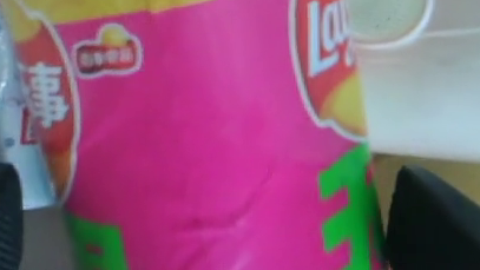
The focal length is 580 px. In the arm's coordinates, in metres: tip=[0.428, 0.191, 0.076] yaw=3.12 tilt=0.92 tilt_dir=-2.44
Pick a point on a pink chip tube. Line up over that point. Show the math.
Pink chip tube: at (195, 144)
Going straight down, the gripper lands at: (213, 203)
Offset right in the picture ≈ -0.023 m
Offset up in the picture ≈ 0.011 m
Picture right, in the arm's axes = (cos(yaw), sin(yaw)) = (cos(3.12), sin(3.12)) = (-1.000, 0.022)
Picture up, in the arm's axes = (-sin(yaw), cos(yaw)) = (-0.022, -1.000)
Move = offset right * picture right + offset up * picture up = -0.023 * (-1.000, 0.022) + 0.011 * (-0.022, -1.000) = (0.023, -0.012) m
New position = tip + move = (0.428, 0.191) + (0.023, -0.012) = (0.451, 0.179) m
Distance to move = sqrt(0.023^2 + (-0.012)^2) = 0.026 m
Lined up before moving (within 0.02 m)? 0.026 >= 0.02, so no
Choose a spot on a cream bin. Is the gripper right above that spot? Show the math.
Cream bin: at (466, 28)
Going straight down, the gripper lands at: (213, 203)
Offset right in the picture ≈ 0.030 m
Offset up in the picture ≈ 0.036 m
Picture right, in the arm's axes = (cos(yaw), sin(yaw)) = (cos(3.12), sin(3.12)) = (-1.000, 0.022)
Picture up, in the arm's axes = (-sin(yaw), cos(yaw)) = (-0.022, -1.000)
Move = offset right * picture right + offset up * picture up = 0.030 * (-1.000, 0.022) + 0.036 * (-0.022, -1.000) = (-0.031, -0.035) m
New position = tip + move = (0.428, 0.191) + (-0.031, -0.035) = (0.397, 0.156) m
Distance to move = sqrt((-0.031)^2 + (-0.035)^2) = 0.047 m
Lined up (within 0.02 m)? 0.047 >= 0.02, so no
